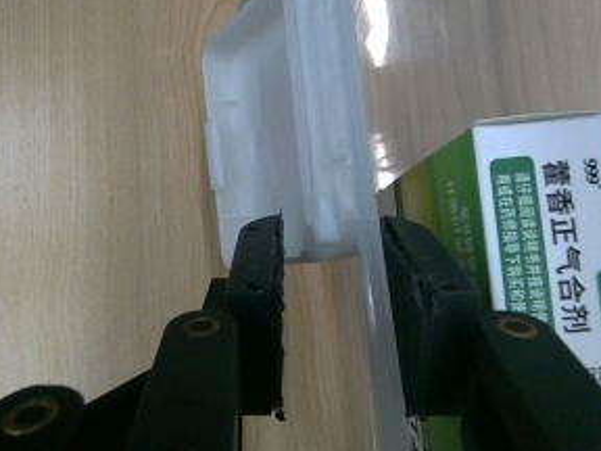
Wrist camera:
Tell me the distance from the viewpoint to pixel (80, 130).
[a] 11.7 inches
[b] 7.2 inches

[b] 7.2 inches

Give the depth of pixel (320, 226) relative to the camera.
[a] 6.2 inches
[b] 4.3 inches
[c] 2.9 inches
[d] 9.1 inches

[c] 2.9 inches

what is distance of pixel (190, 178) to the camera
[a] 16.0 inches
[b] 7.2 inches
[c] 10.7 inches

[b] 7.2 inches

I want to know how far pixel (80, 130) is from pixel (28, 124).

0.9 inches.

